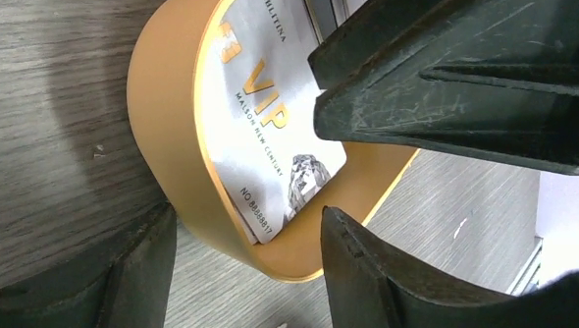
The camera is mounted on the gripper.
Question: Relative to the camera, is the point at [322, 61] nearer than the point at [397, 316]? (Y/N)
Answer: N

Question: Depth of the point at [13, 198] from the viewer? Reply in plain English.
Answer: About 11.0 cm from the camera.

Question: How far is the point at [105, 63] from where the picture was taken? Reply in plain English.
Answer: Somewhere near 12.4 cm.

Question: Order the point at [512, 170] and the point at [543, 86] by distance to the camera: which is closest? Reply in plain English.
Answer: That would be the point at [543, 86].

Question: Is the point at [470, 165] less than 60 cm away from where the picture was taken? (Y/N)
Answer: Y

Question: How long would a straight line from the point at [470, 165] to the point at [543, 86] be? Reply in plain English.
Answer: Around 27.7 cm.

